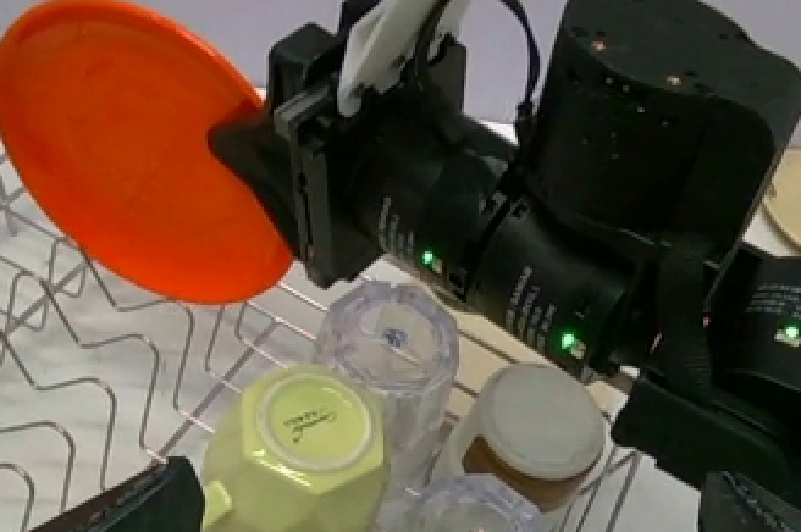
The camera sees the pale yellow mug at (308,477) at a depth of 0.376 m.
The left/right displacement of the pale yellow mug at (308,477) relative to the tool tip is 0.065 m left.
